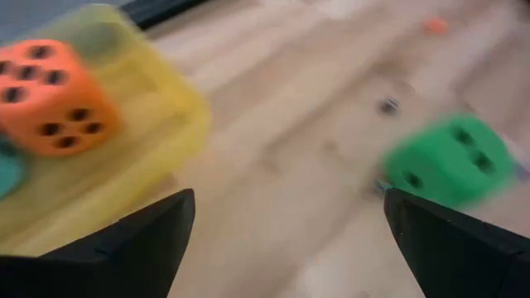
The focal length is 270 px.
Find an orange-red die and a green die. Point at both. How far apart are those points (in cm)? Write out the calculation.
Orange-red die: at (50, 95), depth ≈ 21.8 cm
Green die: at (447, 161), depth ≈ 23.4 cm
Difference in the image plane ≈ 34.2 cm
Depth difference = 23.4 − 21.8 = 1.6 cm
Total distance = √(difference in the image plane² + depth difference²) = √(34.2² + 1.6²) = 34.2 cm
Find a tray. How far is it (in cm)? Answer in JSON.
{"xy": [166, 124], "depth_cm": 30.7}
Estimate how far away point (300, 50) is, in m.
0.37
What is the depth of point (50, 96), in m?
0.22
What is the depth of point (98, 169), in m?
0.28
